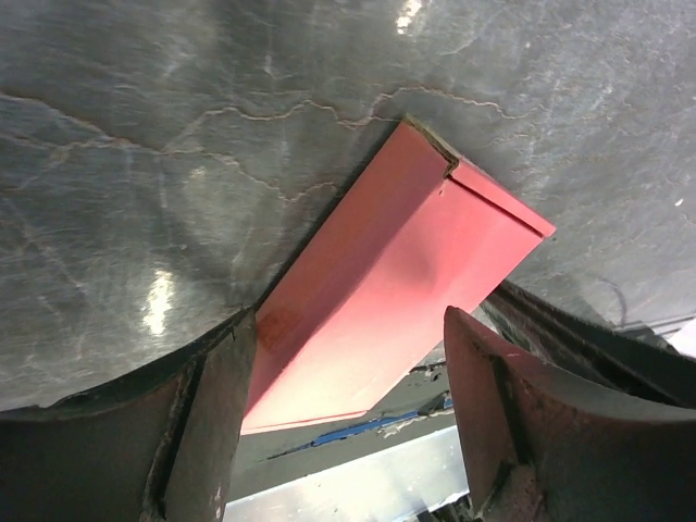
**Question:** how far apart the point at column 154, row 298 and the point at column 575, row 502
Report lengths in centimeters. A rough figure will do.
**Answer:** 12 centimeters

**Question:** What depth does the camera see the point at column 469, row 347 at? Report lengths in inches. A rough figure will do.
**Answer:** 5 inches

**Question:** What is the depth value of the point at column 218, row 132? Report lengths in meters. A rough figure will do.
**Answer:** 0.10 meters

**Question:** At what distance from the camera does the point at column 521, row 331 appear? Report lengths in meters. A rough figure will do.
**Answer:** 0.19 meters

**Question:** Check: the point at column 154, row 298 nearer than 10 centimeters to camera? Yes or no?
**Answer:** no

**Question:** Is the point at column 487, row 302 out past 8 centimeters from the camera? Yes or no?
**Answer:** yes

